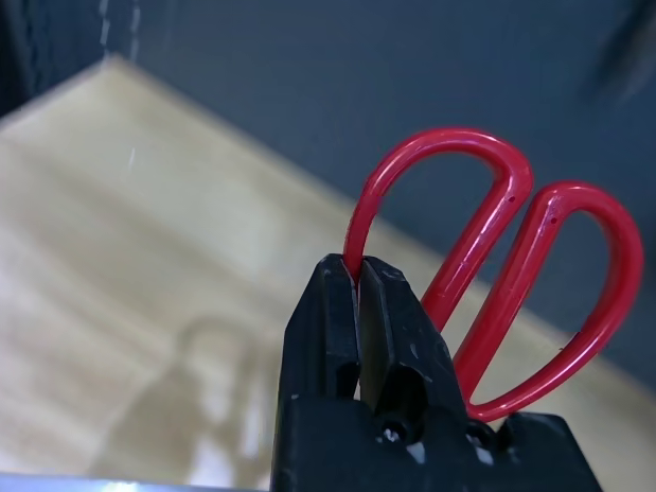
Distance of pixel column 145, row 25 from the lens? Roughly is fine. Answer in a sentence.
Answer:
Pixel column 145, row 25 sits about 27 centimetres away.
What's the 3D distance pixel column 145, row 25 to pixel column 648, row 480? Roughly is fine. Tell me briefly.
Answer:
Looks like 44 centimetres.
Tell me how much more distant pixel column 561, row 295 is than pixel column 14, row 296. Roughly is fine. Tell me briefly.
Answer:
by 12 centimetres
